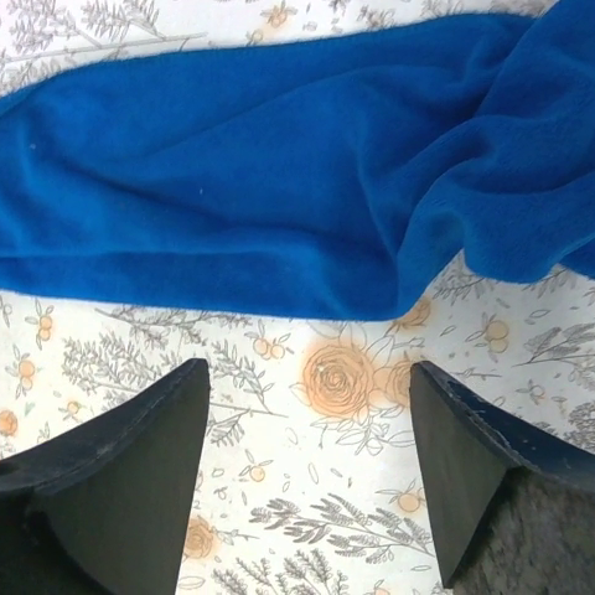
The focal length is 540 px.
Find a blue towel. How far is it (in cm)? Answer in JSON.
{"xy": [257, 180], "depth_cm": 29.2}
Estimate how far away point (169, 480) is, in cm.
10.9
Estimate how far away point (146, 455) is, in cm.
9.4
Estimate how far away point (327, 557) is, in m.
0.312
